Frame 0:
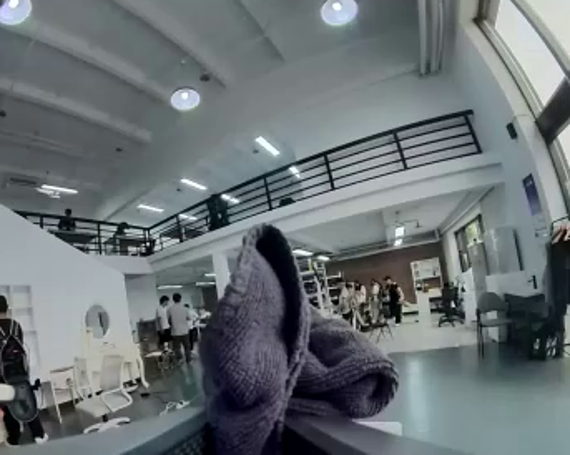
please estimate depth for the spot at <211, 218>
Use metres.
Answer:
5.79 m
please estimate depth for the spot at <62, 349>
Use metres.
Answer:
2.47 m
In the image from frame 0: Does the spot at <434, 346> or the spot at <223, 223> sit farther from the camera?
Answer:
the spot at <223, 223>
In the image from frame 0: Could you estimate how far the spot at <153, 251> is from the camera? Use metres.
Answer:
6.55 m
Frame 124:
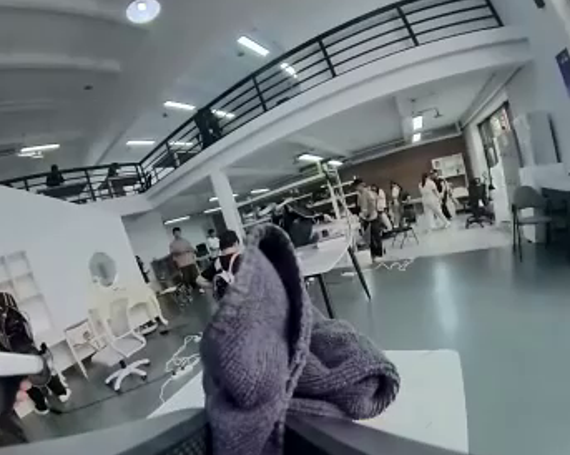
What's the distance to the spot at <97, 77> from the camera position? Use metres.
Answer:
4.93 m
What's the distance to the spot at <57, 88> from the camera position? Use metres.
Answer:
4.51 m
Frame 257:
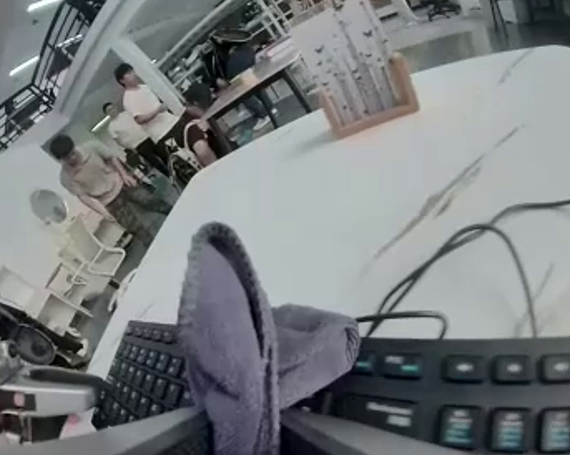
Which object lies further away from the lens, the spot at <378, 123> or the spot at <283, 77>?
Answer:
the spot at <283, 77>
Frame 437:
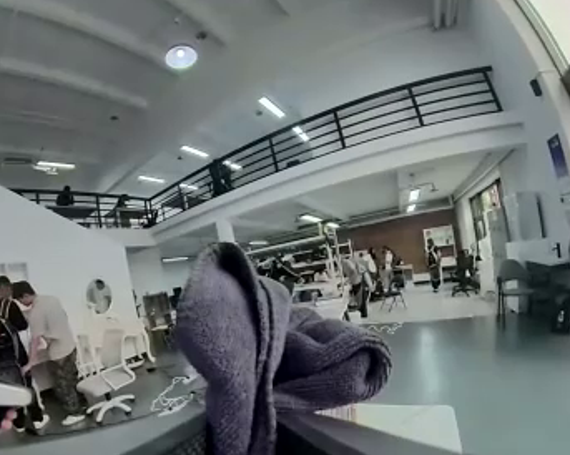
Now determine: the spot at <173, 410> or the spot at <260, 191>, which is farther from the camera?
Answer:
the spot at <260, 191>
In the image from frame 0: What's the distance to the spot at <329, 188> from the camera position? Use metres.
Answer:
4.72 m
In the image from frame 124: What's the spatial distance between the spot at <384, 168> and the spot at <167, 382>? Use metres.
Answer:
6.94 m
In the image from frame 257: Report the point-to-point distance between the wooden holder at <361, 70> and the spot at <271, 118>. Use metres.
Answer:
2.36 m
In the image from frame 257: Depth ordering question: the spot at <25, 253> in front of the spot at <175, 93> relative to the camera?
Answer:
yes
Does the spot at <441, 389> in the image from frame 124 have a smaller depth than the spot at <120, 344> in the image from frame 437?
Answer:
yes
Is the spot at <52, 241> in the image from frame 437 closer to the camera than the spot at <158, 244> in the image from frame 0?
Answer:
yes
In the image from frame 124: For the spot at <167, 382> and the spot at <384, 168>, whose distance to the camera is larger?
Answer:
the spot at <384, 168>
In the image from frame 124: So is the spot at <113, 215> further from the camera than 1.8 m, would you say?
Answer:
yes
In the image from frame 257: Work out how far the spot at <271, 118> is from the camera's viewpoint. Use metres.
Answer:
2.44 m
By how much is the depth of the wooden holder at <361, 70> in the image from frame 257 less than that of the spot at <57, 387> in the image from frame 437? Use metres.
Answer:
1.64 m
